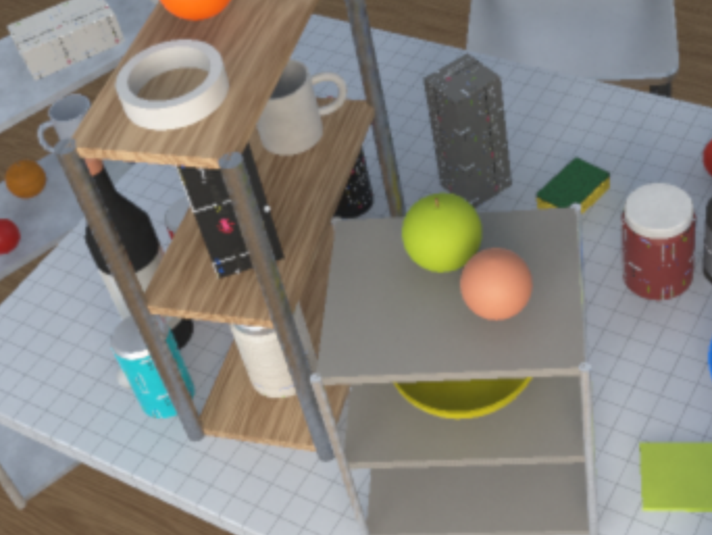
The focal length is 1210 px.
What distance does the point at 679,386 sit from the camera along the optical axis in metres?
1.334

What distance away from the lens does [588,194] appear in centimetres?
151.5

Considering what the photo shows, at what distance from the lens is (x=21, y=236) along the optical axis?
7.348 ft

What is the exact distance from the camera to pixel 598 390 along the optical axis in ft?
4.424

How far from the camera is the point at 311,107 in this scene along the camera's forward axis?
1.326 metres

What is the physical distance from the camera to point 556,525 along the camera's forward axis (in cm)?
123.5

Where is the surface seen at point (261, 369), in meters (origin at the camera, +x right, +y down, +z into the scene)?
(-0.105, 0.113, 1.359)

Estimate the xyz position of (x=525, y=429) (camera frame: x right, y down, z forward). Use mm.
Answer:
(162, 155, 1157)

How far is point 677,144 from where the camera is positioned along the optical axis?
1586 millimetres

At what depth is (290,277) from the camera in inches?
48.28

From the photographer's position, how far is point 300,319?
1.343 metres
